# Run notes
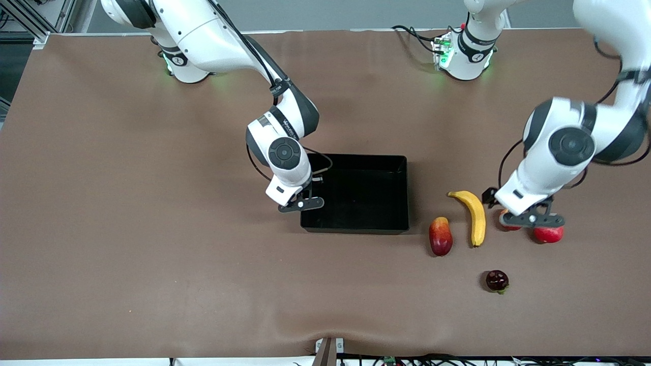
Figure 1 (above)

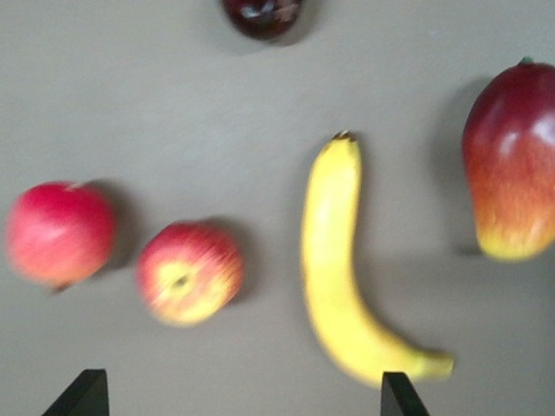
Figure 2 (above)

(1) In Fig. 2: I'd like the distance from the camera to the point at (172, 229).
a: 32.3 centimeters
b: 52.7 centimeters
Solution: a
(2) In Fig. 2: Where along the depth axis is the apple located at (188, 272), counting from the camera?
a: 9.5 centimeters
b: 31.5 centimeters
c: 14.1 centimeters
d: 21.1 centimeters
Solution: b
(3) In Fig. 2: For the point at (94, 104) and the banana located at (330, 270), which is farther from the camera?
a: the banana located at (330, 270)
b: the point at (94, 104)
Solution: b
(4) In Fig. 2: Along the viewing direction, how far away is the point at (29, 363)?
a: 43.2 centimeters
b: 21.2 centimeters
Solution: a
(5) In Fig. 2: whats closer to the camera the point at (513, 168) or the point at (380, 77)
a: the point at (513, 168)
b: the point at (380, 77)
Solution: a
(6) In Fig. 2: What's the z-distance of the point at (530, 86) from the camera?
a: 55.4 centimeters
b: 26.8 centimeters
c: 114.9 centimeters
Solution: b
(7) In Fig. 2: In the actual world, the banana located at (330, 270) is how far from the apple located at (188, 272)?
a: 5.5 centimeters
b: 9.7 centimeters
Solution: b
